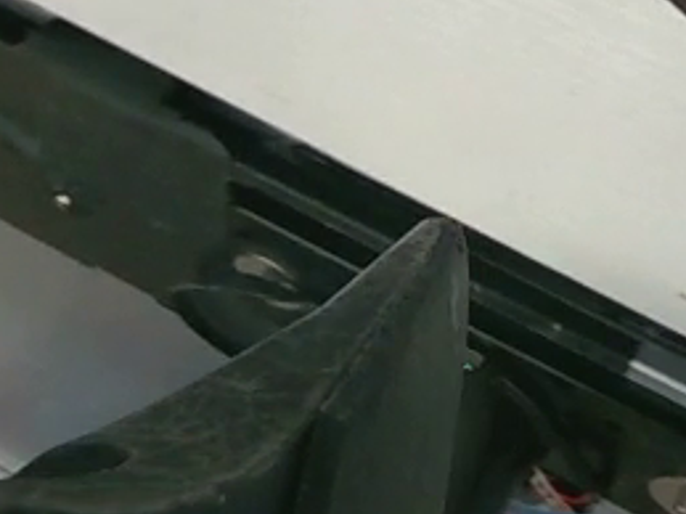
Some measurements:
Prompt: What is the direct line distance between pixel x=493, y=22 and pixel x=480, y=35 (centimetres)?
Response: 0.7 cm.

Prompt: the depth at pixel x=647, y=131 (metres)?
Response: 0.268 m.

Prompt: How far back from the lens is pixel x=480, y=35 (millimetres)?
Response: 277 mm.

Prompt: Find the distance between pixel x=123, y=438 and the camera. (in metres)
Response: 0.087 m.

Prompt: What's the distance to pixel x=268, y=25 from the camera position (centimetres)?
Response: 32.5 cm.

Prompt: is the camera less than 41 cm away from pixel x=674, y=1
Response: Yes.

